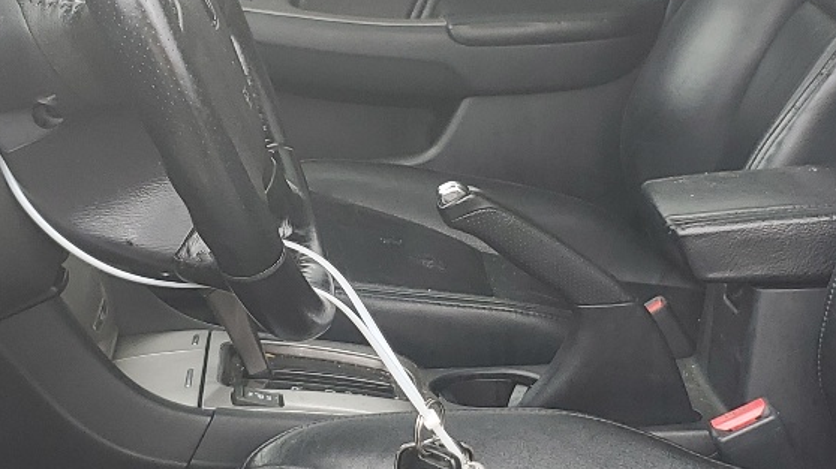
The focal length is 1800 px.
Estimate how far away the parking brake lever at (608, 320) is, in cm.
139.6
